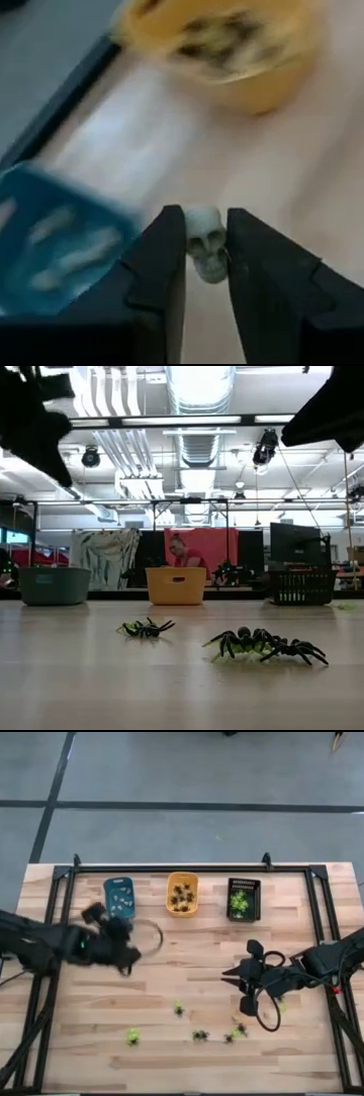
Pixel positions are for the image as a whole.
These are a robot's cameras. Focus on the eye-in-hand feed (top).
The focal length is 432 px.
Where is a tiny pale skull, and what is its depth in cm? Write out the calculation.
Pixel: (205, 239)
Endpoints: (203, 207), (209, 283)
Apparent size = √((209 − 203)² + (283 − 207)²) = 76 px
Real size ≈ 1.8 cm
Depth = focal length × real size ÷ apparent size = 432 × 1.8 ÷ 76 = 10.2 cm
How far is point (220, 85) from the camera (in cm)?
28.9
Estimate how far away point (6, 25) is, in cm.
229.5
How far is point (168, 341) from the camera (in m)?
0.058
